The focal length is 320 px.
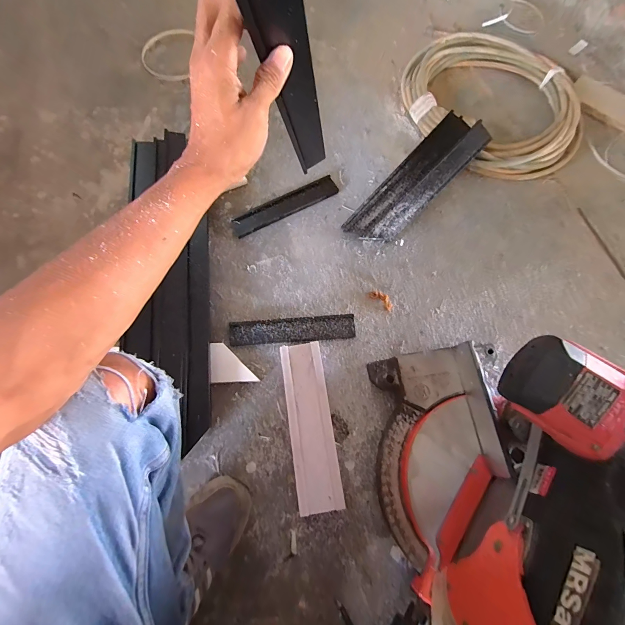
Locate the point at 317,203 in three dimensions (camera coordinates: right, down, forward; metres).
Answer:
(0.012, -0.252, 0.730)

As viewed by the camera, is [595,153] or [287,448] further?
[595,153]

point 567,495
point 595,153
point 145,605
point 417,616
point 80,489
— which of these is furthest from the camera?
point 595,153

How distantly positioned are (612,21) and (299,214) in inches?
41.75

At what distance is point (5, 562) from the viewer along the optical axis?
25.7 cm

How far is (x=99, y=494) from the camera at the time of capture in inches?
10.66

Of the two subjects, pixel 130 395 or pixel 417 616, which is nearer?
pixel 130 395

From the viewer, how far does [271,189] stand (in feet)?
2.451

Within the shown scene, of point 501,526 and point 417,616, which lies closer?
point 501,526

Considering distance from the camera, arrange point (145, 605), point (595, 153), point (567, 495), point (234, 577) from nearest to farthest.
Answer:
point (145, 605) < point (567, 495) < point (234, 577) < point (595, 153)

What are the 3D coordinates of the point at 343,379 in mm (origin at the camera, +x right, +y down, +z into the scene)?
(61, 129, 618)

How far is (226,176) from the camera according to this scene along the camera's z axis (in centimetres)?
28.3

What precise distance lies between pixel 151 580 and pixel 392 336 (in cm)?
50.7

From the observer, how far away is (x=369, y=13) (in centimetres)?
95.1

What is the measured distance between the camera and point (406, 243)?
2.327 feet

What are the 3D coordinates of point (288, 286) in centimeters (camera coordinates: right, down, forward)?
(-5.0, -5.6, 67.4)

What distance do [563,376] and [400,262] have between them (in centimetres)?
39.8

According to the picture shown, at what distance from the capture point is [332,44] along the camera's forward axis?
91.7cm

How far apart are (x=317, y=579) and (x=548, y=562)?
34.5 cm

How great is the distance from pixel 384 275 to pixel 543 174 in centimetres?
48.3

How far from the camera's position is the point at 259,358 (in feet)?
2.056

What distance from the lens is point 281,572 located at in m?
0.516

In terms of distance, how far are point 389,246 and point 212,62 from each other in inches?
20.71
